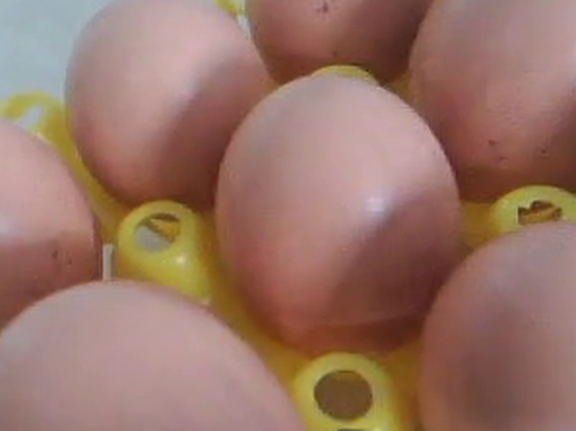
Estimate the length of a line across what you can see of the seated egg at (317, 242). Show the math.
Real size ≈ 4.3 cm
Edge pixels: (267, 323), (404, 106)
Apparent size = √((404 − 267)² + (323 − 106)²) = 257 px
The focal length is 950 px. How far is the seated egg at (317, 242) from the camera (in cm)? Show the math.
Distance = focal length × real size ÷ apparent size = 950 × 4.3 ÷ 257 = 15.9 cm
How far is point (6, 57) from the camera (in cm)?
29.6
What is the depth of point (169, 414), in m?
0.096
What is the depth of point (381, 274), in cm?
15.5
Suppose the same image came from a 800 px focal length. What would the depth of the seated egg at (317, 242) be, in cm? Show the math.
Distance = focal length × real size ÷ apparent size = 800 × 4.3 ÷ 257 = 13.4 cm
